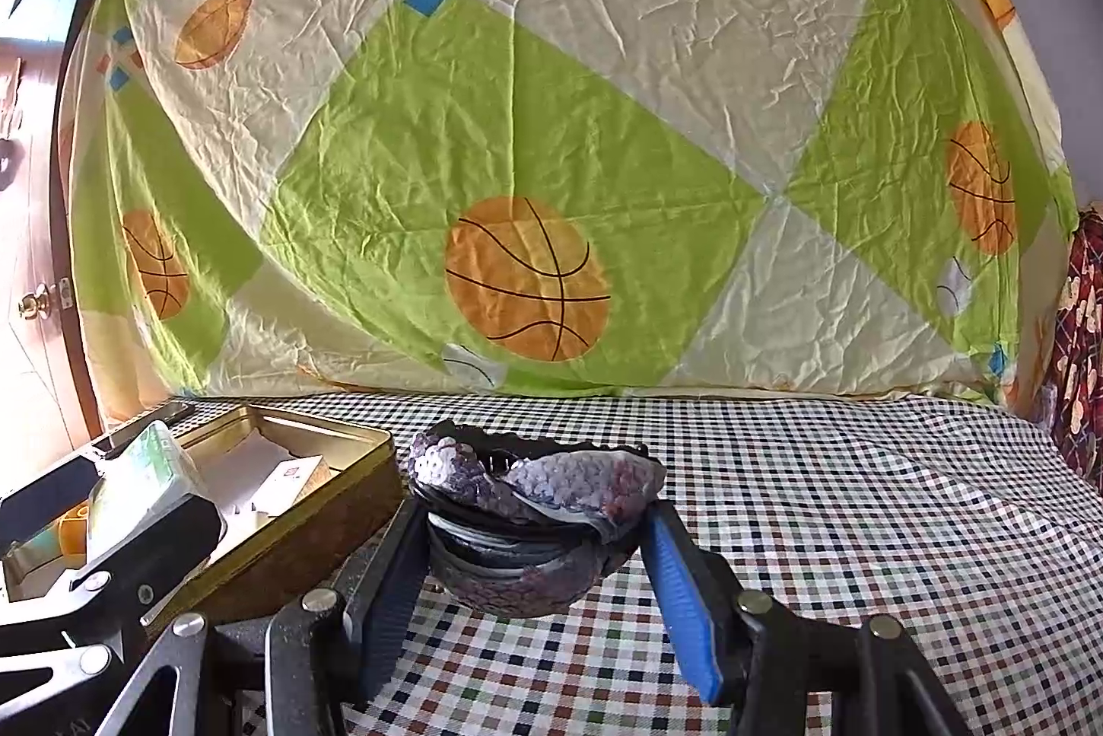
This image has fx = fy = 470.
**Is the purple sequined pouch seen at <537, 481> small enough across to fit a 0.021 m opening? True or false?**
false

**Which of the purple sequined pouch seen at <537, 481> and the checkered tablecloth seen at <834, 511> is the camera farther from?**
That's the checkered tablecloth.

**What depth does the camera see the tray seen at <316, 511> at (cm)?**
The camera is 23.5 cm from the tray seen at <316, 511>.

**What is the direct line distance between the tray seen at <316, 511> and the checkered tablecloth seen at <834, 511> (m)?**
roughly 0.327 m

